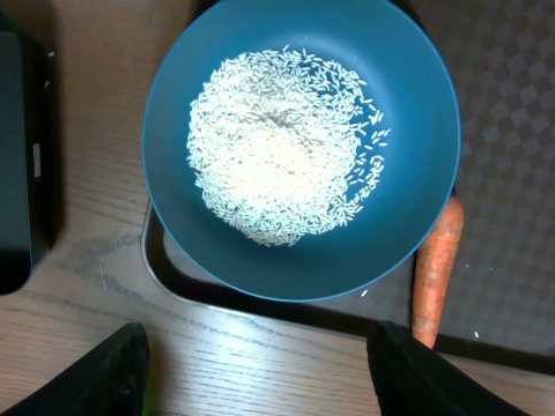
### Starting from the centre of the picture, which direction leads away from the black tray located at (532,51), right or left?
left

### Pulling the carrot to centre it in the picture: is the trailing edge its left or right side?
right

### If the camera pans steadily, which direction, right or left, makes the carrot drop out of view soonest?
left

